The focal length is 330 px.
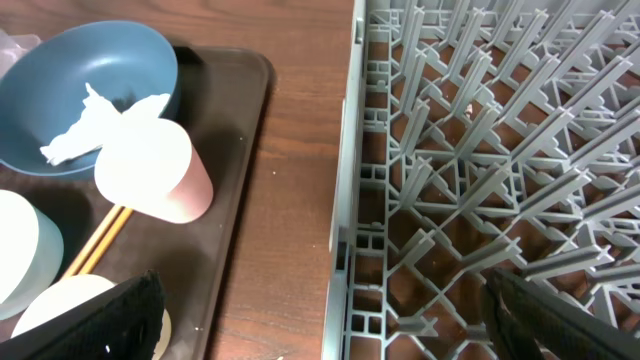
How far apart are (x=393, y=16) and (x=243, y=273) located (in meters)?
0.344

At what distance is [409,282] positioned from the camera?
0.921 ft

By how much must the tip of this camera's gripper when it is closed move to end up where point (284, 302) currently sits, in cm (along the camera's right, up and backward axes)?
(-2.8, -7.3, -18.8)

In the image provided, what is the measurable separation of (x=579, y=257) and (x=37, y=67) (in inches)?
21.31

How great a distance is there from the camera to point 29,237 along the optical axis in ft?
0.887

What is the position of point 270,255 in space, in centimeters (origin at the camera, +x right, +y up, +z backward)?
(-4.3, -7.1, -30.0)

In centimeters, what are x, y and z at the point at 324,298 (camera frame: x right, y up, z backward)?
(0.6, -10.4, -28.1)

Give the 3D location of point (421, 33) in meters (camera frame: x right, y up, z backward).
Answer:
(0.126, 0.175, -0.389)

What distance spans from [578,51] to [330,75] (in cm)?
24.7

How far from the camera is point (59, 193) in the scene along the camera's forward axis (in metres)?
0.339

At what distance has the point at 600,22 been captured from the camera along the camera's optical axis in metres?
0.280

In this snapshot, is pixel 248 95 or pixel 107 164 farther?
pixel 248 95

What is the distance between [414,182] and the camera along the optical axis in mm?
253

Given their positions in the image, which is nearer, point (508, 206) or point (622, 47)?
point (508, 206)

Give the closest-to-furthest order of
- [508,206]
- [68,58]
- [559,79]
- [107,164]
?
1. [107,164]
2. [508,206]
3. [559,79]
4. [68,58]

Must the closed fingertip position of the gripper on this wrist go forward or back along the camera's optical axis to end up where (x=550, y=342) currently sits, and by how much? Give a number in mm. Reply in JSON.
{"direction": "back", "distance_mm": 26}

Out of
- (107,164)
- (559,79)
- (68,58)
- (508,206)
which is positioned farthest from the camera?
(68,58)

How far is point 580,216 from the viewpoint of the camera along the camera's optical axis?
28.1 centimetres

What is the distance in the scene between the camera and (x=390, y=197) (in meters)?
0.305

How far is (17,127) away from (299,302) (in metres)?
0.353

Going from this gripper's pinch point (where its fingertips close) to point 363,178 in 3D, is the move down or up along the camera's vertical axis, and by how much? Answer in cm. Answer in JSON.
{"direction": "up", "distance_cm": 3.5}

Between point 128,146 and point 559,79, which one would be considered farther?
point 559,79

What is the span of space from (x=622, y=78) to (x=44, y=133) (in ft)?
2.076

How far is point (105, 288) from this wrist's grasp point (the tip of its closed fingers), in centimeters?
18.4

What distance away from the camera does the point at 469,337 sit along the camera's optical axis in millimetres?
254

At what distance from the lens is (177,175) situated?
0.244 metres

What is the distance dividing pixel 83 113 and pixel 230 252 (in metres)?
0.242
